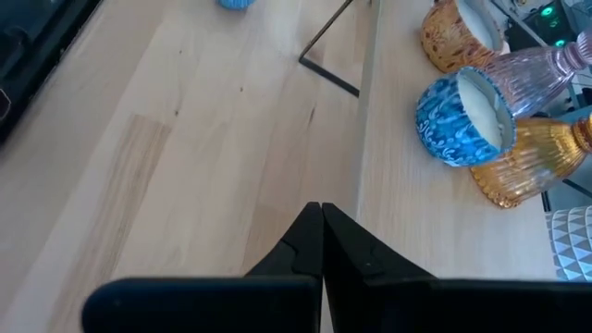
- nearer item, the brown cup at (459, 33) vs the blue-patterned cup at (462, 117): The blue-patterned cup.
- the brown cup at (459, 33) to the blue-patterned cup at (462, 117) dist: 8 cm.
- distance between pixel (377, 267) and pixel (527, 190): 21 cm.
